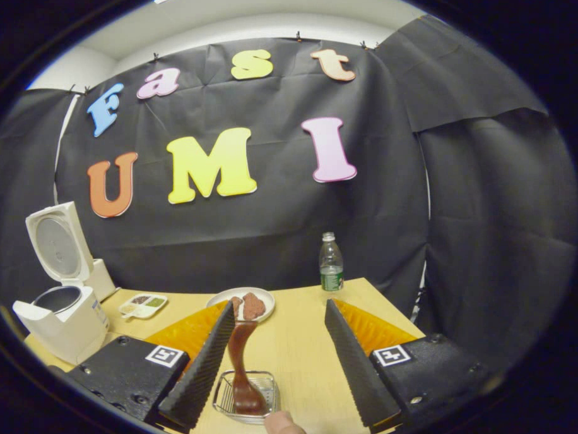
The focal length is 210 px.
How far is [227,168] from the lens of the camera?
0.725m

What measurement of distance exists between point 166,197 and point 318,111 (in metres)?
0.725

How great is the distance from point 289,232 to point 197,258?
38.0cm

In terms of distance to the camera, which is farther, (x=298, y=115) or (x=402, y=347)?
(x=298, y=115)

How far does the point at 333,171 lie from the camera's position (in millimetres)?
737

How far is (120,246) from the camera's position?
2.120 ft

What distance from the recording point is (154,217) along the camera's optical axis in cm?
68.4

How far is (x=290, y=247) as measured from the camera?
75.5 centimetres

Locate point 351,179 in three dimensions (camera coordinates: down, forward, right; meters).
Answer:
(-0.165, 0.754, 0.245)

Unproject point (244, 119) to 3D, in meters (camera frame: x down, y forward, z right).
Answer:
(-0.453, 0.721, -0.174)

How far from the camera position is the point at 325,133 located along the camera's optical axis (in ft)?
2.378

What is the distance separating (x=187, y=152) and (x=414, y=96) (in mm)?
1041

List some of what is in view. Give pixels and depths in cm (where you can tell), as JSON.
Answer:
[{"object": "bottle", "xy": [331, 263], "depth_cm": 49.4}, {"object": "small divided dish", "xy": [142, 305], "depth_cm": 48.6}, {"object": "wire chopstick holder", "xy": [271, 392]}, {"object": "wooden spoon", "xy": [241, 366]}]

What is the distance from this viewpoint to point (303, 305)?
1.744 ft

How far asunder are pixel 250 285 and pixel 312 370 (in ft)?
1.719

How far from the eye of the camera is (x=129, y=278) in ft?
2.157

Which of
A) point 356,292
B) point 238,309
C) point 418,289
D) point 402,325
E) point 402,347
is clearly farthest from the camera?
point 418,289

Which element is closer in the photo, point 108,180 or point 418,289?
point 108,180
